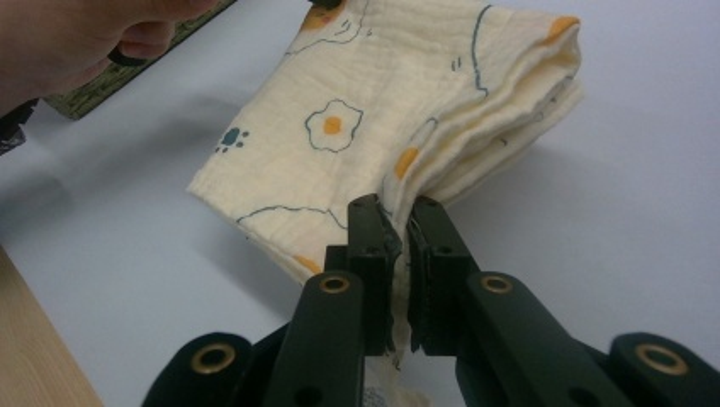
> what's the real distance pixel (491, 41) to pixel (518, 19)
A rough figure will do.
Estimated: 0.01 m.
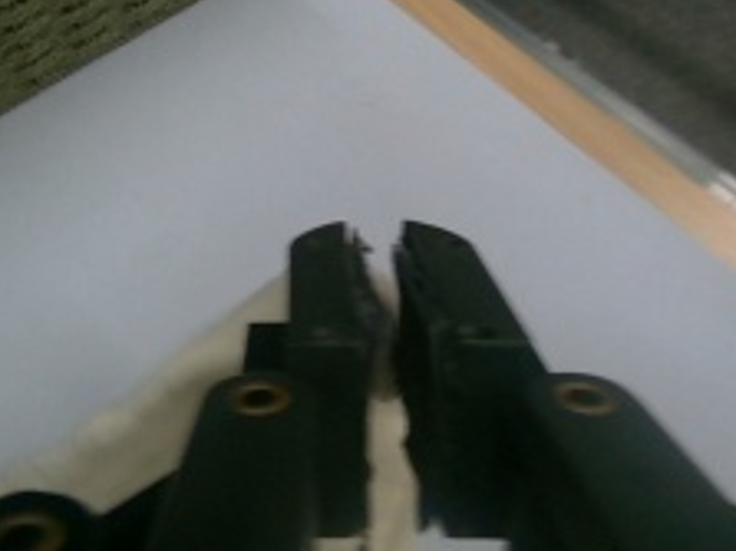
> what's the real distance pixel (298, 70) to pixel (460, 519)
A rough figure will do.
Estimated: 0.28 m.
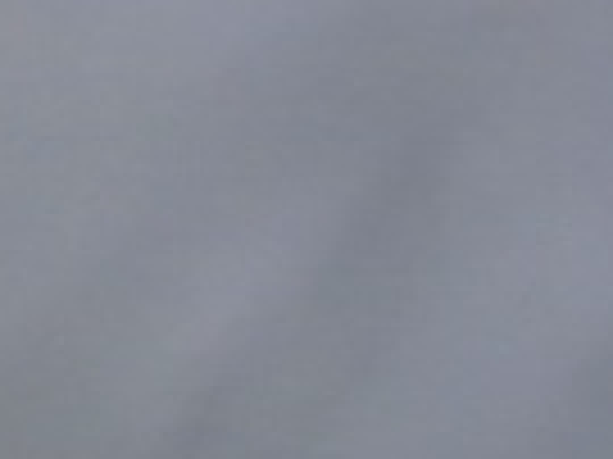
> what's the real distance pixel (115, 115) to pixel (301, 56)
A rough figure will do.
Estimated: 0.04 m.
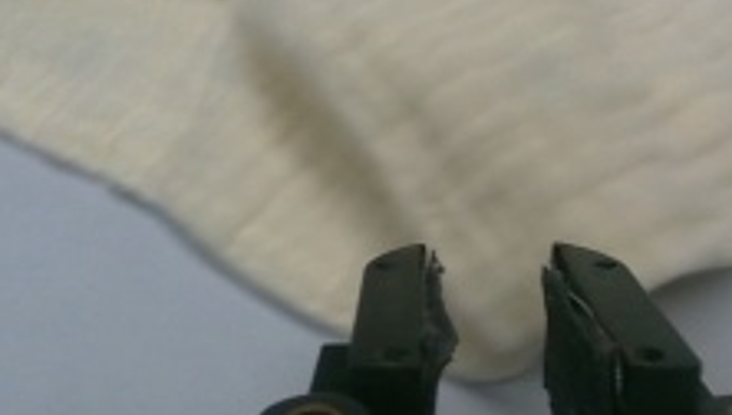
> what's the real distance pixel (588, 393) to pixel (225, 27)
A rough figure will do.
Estimated: 0.16 m.
